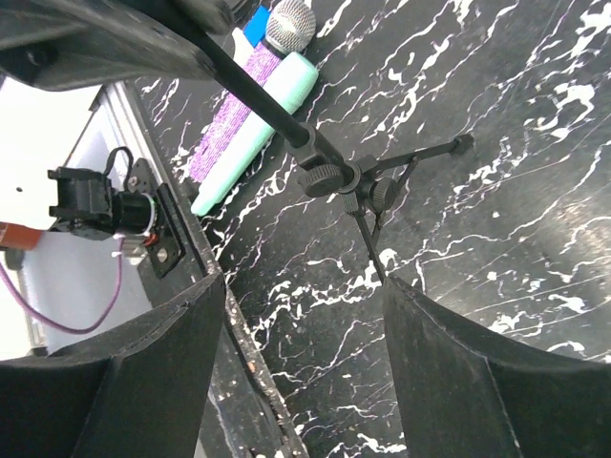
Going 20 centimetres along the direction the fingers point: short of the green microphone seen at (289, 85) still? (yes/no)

yes

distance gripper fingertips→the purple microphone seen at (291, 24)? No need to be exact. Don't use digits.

thirty-three centimetres

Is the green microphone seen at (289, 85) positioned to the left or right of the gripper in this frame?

left

